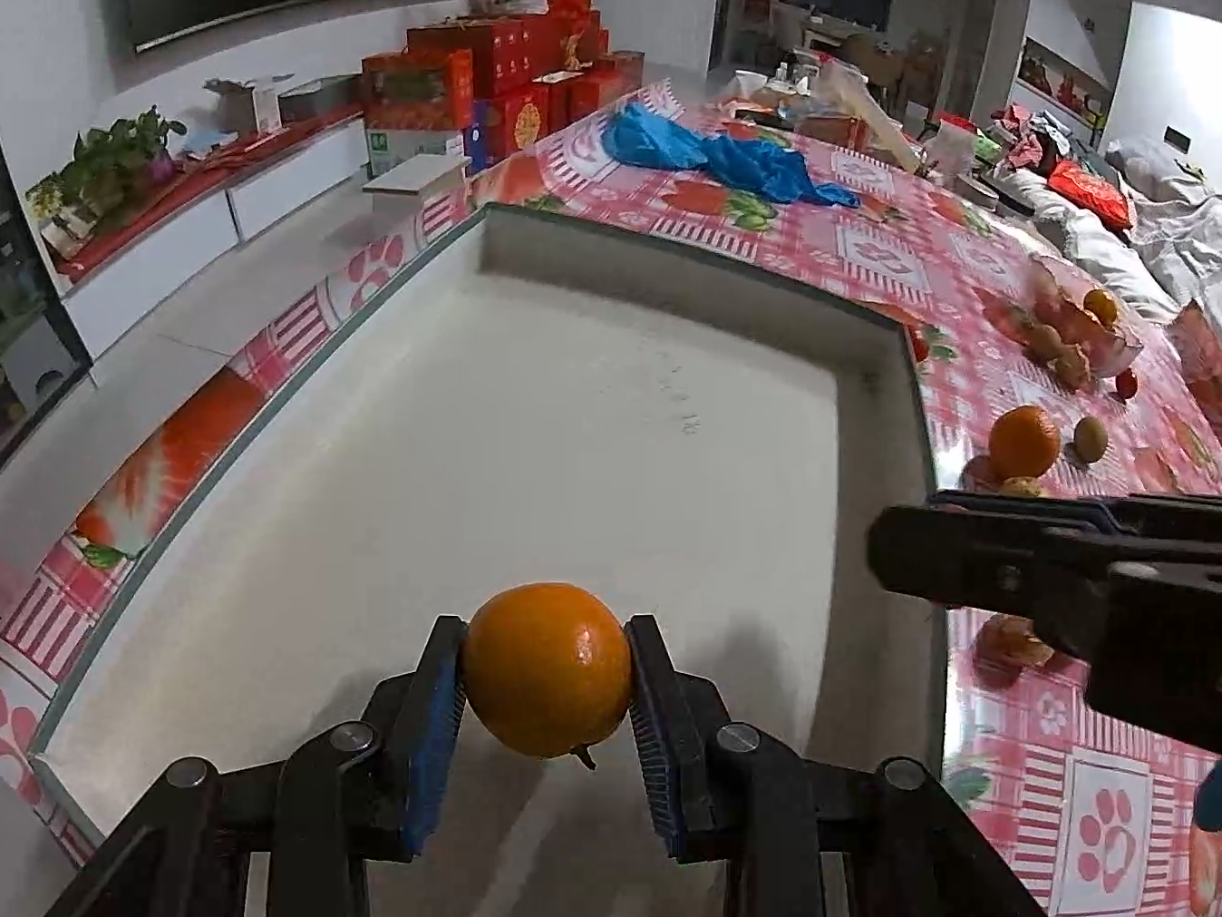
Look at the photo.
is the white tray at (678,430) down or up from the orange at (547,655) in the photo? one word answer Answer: Up.
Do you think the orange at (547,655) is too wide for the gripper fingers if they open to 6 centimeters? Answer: Nope.
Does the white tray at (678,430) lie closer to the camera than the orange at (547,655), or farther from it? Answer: Farther.
